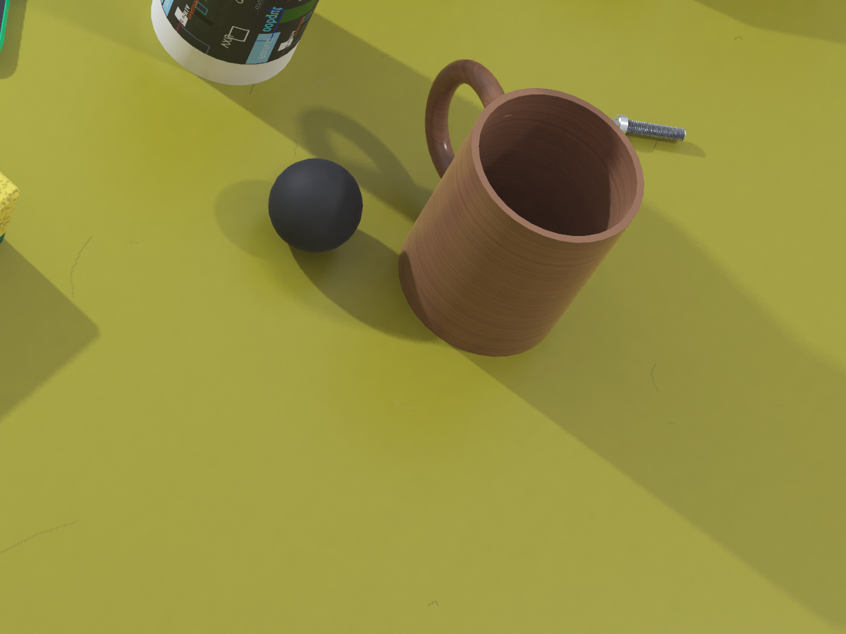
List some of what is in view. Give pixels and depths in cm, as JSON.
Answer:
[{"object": "ball", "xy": [315, 205], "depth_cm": 96.7}]

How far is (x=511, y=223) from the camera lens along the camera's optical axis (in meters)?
0.928

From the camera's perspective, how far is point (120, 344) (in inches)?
37.18

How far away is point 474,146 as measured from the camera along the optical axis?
938mm

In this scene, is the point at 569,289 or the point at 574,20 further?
the point at 574,20

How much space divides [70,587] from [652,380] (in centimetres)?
27.3

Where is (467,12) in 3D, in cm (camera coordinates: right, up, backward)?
(2.0, 13.7, -109.4)

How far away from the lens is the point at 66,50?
1.009 m

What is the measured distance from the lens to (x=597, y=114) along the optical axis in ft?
3.174

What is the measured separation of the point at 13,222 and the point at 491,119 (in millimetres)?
193

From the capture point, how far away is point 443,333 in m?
0.994

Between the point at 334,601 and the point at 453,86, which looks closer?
the point at 334,601

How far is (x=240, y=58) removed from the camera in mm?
1012

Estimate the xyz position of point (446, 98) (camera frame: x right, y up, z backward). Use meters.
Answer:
(0.010, 0.090, -1.002)

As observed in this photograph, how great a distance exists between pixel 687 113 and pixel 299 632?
33.4 cm

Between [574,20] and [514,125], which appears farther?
[574,20]

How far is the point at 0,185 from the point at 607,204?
9.53 inches

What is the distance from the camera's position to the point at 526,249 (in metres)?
0.936
